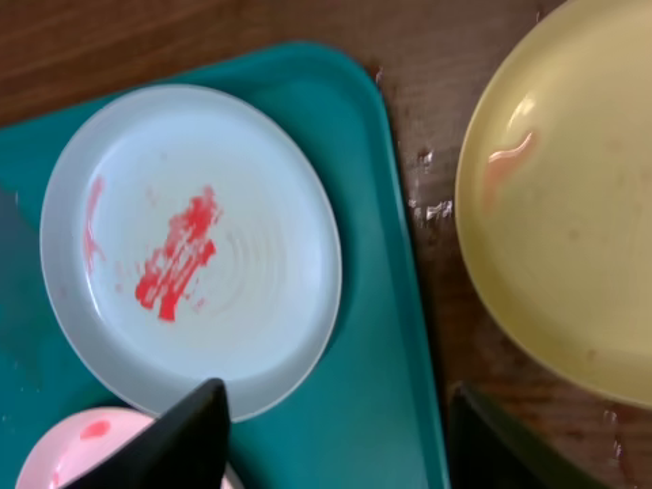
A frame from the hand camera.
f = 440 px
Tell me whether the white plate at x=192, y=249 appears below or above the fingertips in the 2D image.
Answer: above
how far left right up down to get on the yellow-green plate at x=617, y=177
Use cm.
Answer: right by 12.6 centimetres, then up by 1.6 centimetres
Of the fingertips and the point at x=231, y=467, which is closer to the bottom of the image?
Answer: the point at x=231, y=467
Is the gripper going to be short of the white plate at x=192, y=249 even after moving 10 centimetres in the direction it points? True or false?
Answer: true
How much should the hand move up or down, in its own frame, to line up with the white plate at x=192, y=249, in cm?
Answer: down by 3.9 centimetres
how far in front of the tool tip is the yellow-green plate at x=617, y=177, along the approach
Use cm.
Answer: 12.2 centimetres
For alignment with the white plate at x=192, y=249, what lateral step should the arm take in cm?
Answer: left by 8.6 centimetres
